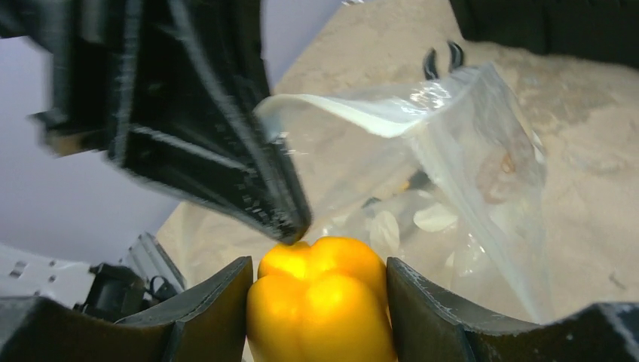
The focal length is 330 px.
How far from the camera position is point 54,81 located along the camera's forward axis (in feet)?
0.38

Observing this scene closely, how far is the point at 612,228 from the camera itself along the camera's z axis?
10.45 inches

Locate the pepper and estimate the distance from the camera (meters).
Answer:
(324, 302), 0.113 meters

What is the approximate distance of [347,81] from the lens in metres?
0.61

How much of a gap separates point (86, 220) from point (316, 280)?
2.193 ft

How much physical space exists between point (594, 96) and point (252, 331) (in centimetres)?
40.3

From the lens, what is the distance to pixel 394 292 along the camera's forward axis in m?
0.12

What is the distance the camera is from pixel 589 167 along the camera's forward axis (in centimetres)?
30.0

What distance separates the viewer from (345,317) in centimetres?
11.1

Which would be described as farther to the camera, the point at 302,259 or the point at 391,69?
the point at 391,69

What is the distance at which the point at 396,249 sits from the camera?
14.01 inches

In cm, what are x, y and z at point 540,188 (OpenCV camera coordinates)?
(20.8, 0.3, 31.2)

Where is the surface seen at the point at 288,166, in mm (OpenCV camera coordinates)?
(-15, -8, 136)

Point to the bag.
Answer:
(452, 173)

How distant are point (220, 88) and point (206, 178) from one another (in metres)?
0.04

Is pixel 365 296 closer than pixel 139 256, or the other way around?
pixel 365 296

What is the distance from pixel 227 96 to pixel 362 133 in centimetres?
39.6

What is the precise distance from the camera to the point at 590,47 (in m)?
0.34

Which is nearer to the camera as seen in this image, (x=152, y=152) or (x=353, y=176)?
(x=152, y=152)
